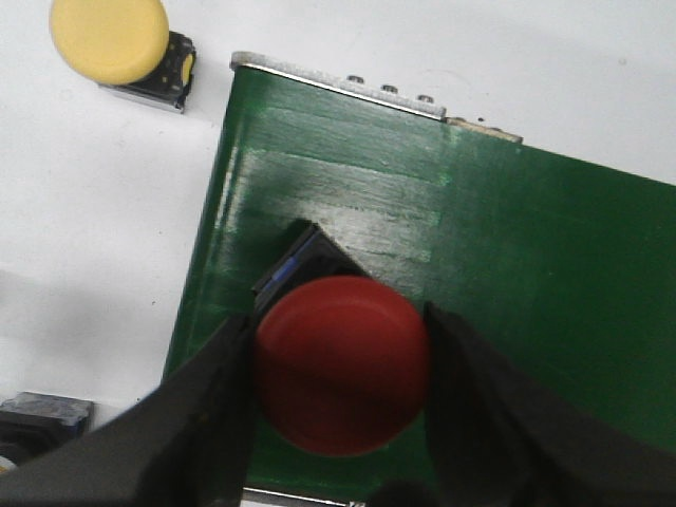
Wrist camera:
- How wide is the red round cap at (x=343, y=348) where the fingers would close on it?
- 38 millimetres
